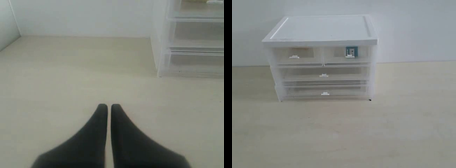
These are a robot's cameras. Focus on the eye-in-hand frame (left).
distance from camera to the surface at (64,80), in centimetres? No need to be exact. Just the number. 44
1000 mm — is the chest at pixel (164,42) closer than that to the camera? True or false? true
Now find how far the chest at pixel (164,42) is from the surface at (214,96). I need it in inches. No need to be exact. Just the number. 6
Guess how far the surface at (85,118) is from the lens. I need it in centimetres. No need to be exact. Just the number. 34
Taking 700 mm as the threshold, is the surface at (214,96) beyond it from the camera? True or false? false
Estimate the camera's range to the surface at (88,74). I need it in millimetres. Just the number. 463
